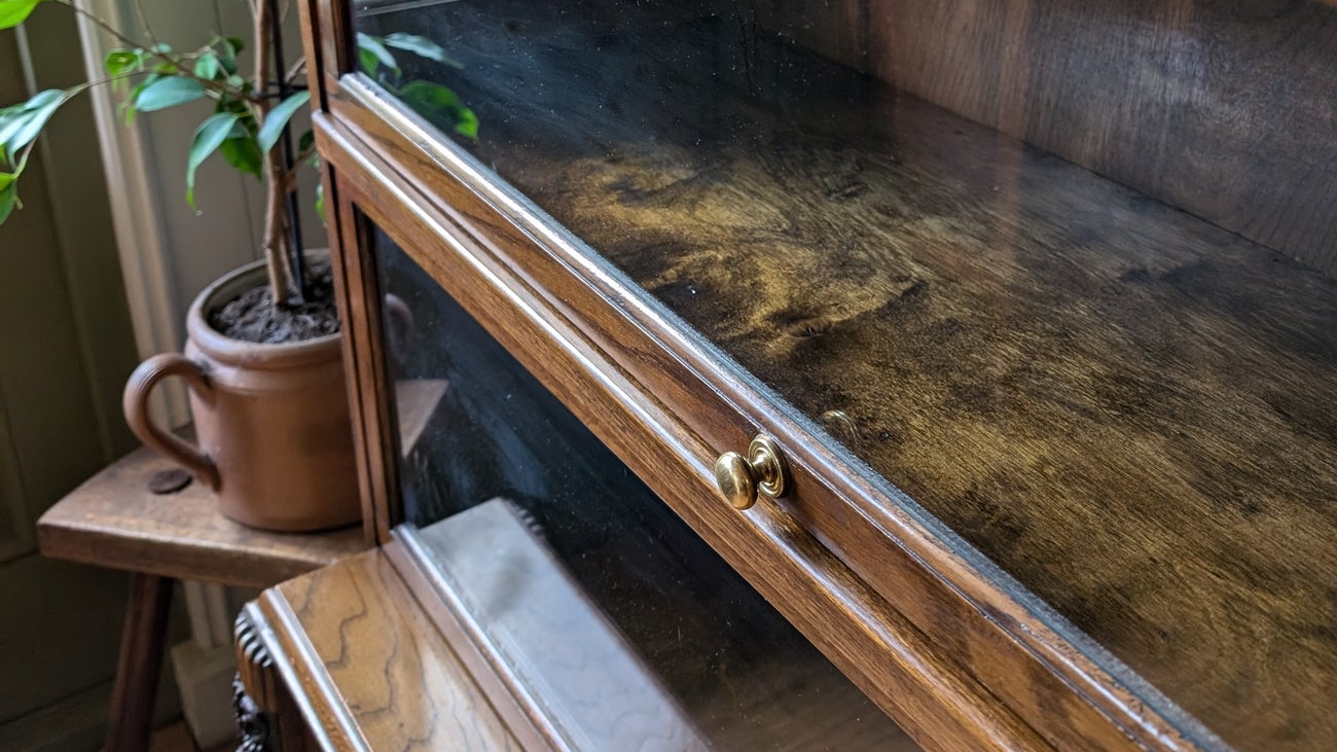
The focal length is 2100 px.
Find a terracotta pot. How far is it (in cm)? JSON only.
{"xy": [257, 421], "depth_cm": 130.5}
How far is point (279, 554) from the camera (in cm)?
130.9
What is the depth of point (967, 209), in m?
0.816
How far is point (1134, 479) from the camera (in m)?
0.704
